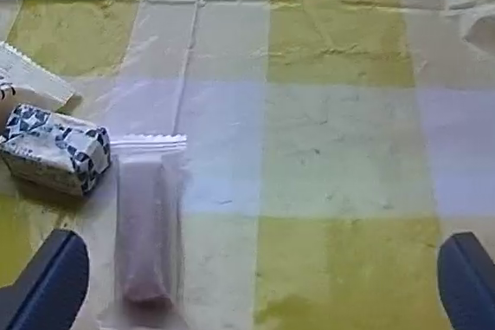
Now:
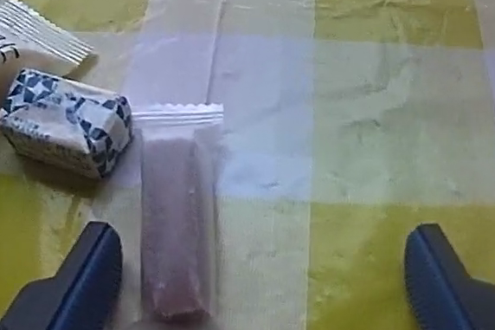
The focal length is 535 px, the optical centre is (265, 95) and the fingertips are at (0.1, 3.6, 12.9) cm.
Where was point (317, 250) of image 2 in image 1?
[263, 254]
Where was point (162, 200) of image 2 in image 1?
[134, 210]
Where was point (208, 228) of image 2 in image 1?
[172, 235]
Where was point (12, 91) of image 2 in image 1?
[10, 122]
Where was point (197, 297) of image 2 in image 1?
[161, 287]
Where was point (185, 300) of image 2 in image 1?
[151, 288]
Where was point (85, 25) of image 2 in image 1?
[71, 70]
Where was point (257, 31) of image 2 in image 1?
[218, 76]
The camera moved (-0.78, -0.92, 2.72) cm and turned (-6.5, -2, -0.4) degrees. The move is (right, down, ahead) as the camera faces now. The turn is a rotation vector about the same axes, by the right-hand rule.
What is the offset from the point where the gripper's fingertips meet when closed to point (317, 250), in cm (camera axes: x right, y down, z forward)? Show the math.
In image 1: (263, 254)
Lens distortion: small
With the camera's turn undone = (263, 254) rotated by (6.5, 2, 0.4) degrees = (281, 190)
Shift in y = 190 - 250 = -60 px
Pixels from centre = 190 - 95 = 95 px
Depth = (focal length · move down - pixels from centre · move ahead) / shift = (535 · (-0.92) - 95 · 2.72) / (-60) = (-492.2 - 258.4) / (-60) = -750.6 / (-60) = 12.5 cm
Right of the camera ≈ 1.3 cm
Down from the camera ≈ 3.8 cm
Offset = (right, down, depth) - fingertips = (1.3, 3.8, 12.5) - (0.1, 3.6, 12.9) = (1.2, 0.2, -0.4) cm
Between the fingers? yes
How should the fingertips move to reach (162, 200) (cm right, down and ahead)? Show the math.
In image 1: (134, 210)
Lens distortion: small
With the camera's turn undone = (134, 210) rotated by (6.5, 2, 0.4) degrees = (155, 146)
Shift in y = 146 - 200 = -54 px
Pixels from centre = 146 - 95 = 51 px
Depth = (focal length · move down - pixels from centre · move ahead) / shift = (535 · (-0.92) - 51 · 2.72) / (-54) = (-492.2 - 138.72) / (-54) = -630.92 / (-54) = 11.7 cm
Right of the camera = (x - centre x) · depth / focal length = (162 - 265) · 11.7 / 535 = -2.3 cm
Down from the camera = (y - centre y) · depth / focal length = (200 - 95) · 11.7 / 535 = 2.3 cm
Offset = (right, down, depth) - fingertips = (-2.3, 2.3, 11.7) - (0.1, 3.6, 12.9) = (-2.4, -1.3, -1.2) cm
Between the fingers? maybe
